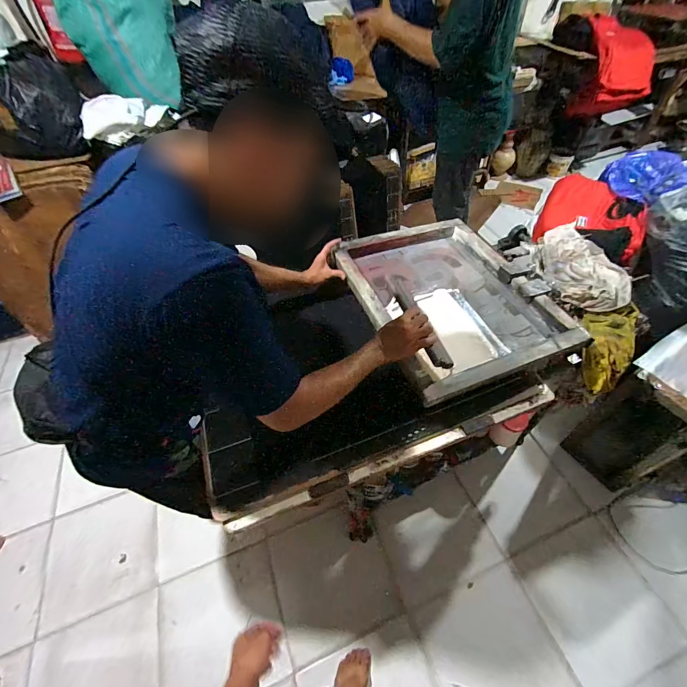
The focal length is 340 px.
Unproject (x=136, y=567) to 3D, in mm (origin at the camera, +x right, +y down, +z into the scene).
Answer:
(-788, 853, 1345)

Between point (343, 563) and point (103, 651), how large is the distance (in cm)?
86.4

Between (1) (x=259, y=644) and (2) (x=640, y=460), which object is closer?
(1) (x=259, y=644)

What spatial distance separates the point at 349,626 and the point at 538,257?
1378mm

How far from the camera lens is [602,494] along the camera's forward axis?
1.28 meters

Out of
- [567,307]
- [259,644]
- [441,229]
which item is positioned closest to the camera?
[259,644]

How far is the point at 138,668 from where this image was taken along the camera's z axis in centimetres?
119.0

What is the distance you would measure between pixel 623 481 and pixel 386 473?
2.974ft

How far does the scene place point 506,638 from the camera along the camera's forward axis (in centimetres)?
110.8

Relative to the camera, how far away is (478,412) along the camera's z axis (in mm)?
787

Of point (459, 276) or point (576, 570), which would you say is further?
point (576, 570)

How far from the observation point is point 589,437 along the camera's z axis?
4.397 ft

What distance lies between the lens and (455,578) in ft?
3.98

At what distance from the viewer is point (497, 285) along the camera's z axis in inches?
39.57

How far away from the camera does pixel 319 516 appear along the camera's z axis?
1.32m

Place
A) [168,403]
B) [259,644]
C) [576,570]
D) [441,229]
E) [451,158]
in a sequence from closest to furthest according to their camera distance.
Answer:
[259,644]
[168,403]
[441,229]
[576,570]
[451,158]

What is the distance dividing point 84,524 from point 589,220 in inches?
94.76

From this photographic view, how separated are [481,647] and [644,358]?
1087 mm

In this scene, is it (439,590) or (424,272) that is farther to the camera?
(439,590)

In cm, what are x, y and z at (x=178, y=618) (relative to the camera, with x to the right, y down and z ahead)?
(-58.5, 97.9, 125.2)

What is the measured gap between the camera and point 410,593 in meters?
1.21

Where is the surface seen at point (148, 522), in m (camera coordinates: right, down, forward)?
(-0.780, 0.719, 1.410)

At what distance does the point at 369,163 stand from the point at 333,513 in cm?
185.7
